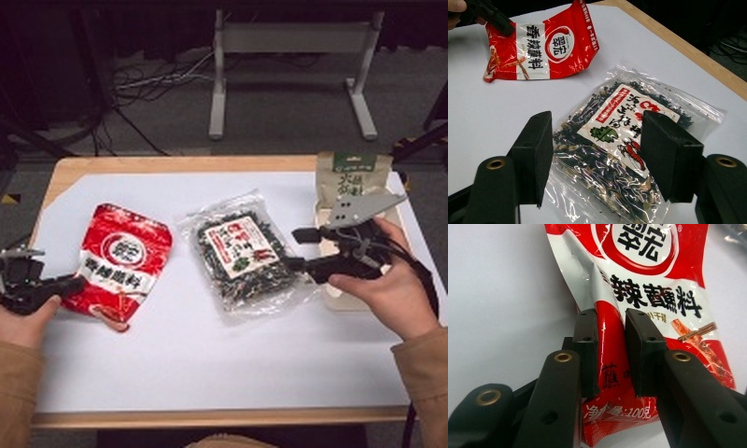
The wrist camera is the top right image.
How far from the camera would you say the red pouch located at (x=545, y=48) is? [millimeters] 391 millimeters
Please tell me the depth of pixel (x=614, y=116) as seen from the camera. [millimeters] 288 millimeters
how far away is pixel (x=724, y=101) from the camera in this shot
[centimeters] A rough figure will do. 37 centimeters
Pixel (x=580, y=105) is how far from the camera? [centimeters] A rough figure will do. 31 centimeters
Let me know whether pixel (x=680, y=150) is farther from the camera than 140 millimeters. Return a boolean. false
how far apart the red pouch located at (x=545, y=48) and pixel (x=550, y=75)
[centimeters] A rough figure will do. 7 centimeters
